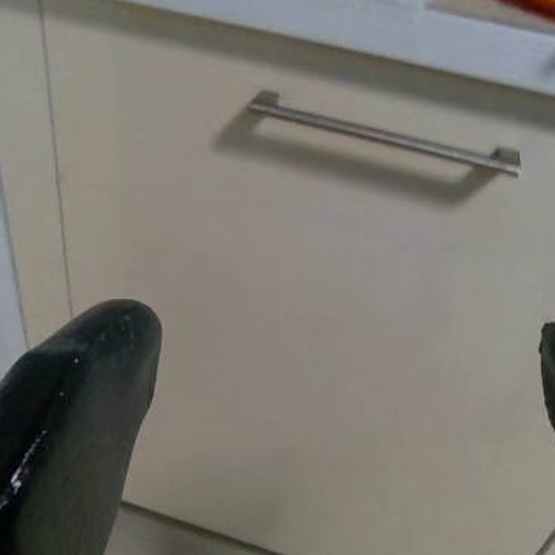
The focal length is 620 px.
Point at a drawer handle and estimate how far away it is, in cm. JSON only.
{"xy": [385, 135], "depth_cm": 43.5}
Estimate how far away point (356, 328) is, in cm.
56.4
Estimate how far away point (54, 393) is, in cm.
7.0
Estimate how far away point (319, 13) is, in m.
0.40
